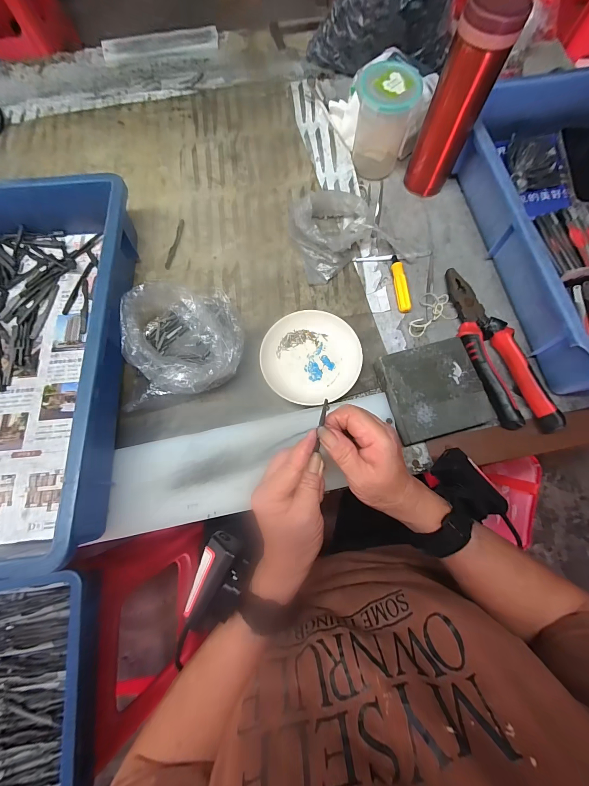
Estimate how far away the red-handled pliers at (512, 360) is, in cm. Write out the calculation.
Opposite edges: (447, 269), (543, 433)
Physical size parallel to the image plane ≈ 22.9 cm
Size in pixels = √((543 - 447)² + (433 - 269)²) = 190 px
Focal length ≈ 310 px
Distance = focal length × physical size / size in pixels = 310 × 22.9 / 190 = 37.4 cm
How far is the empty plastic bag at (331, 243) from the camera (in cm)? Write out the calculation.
Opposite edges: (325, 190), (325, 284)
Physical size parallel to the image plane ≈ 12.7 cm
Size in pixels = 284 - 190 = 94 px
Distance = focal length × physical size / size in pixels = 310 × 12.7 / 94 = 41.9 cm
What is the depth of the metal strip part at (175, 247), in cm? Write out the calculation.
Opposite edges: (184, 220), (166, 270)
Physical size parallel to the image plane ≈ 7.4 cm
Size in pixels = √((184 - 166)² + (270 - 220)²) = 53 px
Distance = focal length × physical size / size in pixels = 310 × 7.4 / 53 = 43.3 cm
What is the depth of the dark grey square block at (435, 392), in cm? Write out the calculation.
Opposite edges: (388, 405), (479, 380)
Physical size parallel to the image plane ≈ 10.8 cm
Size in pixels = √((479 - 388)² + (405 - 380)²) = 94 px
Distance = focal length × physical size / size in pixels = 310 × 10.8 / 94 = 35.6 cm
